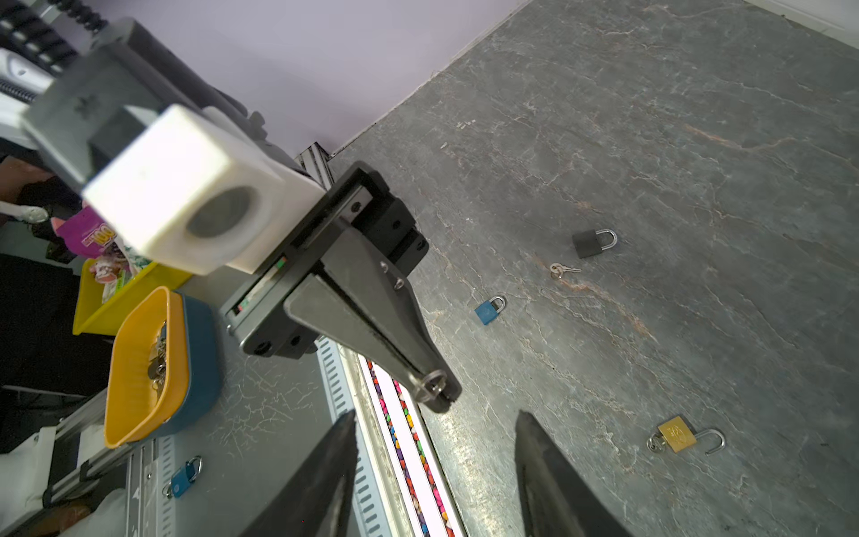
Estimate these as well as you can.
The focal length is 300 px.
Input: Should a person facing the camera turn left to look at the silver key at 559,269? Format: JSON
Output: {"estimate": "yes"}
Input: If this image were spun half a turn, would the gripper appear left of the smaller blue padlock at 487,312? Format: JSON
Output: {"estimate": "no"}
